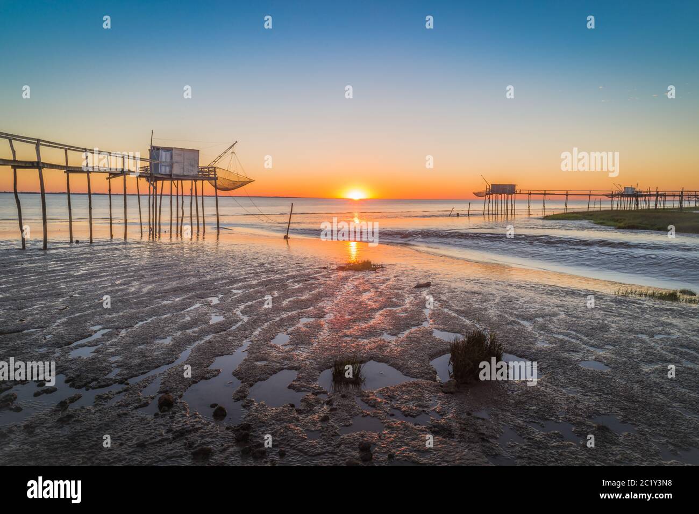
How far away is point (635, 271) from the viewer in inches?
693

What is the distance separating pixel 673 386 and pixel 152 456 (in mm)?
7206

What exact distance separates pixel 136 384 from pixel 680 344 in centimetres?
1000

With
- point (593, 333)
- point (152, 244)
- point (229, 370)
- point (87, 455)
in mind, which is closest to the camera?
point (87, 455)

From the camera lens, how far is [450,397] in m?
5.42

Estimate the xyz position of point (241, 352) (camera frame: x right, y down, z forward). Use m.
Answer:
(-2.03, 1.79, 7.05)

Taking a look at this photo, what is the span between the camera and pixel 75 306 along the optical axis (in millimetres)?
9586

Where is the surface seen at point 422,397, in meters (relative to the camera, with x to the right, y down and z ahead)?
(1.06, 2.02, 5.40)

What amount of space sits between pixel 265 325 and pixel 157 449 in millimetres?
4571

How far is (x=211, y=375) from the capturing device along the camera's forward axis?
237 inches

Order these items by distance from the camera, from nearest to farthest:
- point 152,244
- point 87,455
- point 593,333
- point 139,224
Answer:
point 87,455
point 593,333
point 152,244
point 139,224

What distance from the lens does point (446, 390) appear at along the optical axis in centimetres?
557

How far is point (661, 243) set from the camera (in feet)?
81.0

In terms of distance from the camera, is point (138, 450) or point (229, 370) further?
point (229, 370)

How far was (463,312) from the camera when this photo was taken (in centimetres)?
980

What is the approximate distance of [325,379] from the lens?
235 inches

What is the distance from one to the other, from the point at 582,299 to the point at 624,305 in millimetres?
1044

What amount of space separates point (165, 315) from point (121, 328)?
117cm

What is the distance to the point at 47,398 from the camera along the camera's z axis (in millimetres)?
5152

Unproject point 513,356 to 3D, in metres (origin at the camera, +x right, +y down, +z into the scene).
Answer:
(3.03, 1.85, 6.93)

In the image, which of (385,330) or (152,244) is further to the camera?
(152,244)

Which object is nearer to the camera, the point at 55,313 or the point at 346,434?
the point at 346,434

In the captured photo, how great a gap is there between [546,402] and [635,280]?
13.9 meters
